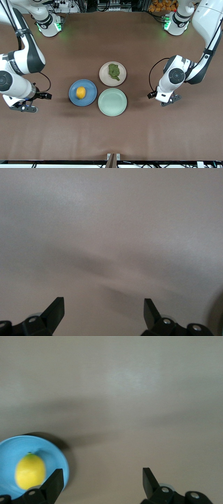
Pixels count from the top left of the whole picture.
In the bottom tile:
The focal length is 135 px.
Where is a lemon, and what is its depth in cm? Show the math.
Position in the image: (30, 471)
Endpoints: (23, 457), (35, 485)
Size in the image = sqrt((35 - 23)**2 + (485 - 457)**2) = 30 px
True size ~ 7.5 cm
Distance from the camera = focal length * true size / size in the image = 135 * 7.5 / 30 = 33.8 cm
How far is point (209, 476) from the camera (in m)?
0.441
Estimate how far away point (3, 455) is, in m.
0.349
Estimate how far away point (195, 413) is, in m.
0.391
